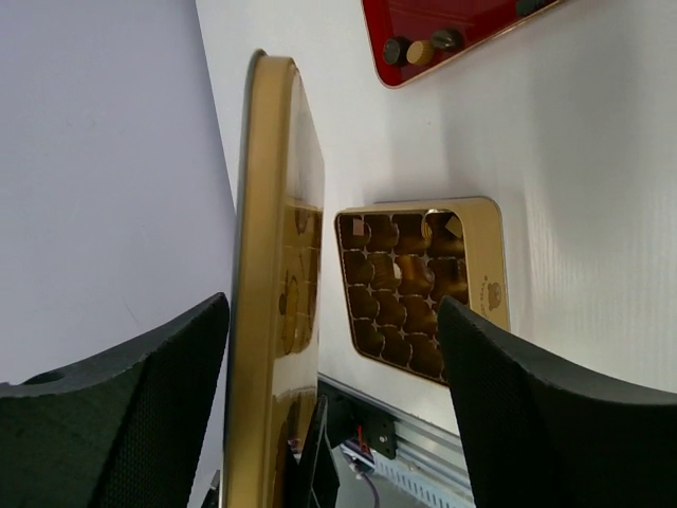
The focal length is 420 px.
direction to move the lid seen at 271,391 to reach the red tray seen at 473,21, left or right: right
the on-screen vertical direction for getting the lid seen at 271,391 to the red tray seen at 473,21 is up
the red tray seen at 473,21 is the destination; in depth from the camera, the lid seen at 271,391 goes farther
